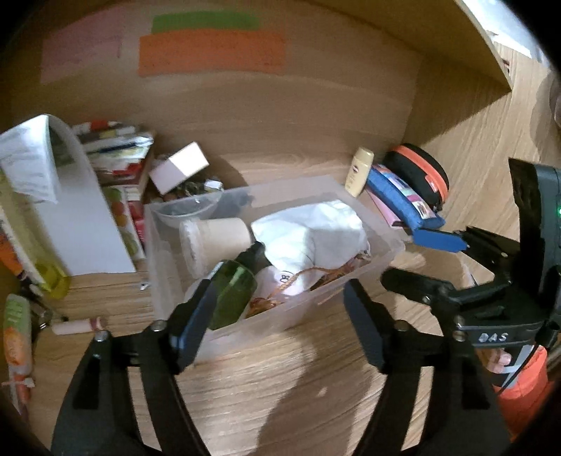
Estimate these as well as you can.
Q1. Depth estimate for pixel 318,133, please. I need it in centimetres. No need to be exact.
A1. Roughly 35 centimetres from the viewpoint.

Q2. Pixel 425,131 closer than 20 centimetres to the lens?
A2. nope

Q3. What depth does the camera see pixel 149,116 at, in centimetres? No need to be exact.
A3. I'd estimate 23 centimetres.

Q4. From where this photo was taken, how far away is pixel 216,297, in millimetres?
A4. Maybe 104 millimetres.

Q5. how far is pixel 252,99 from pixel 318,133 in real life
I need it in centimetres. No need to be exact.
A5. It comes to 13 centimetres.

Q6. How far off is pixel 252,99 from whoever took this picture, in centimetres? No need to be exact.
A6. 27 centimetres.

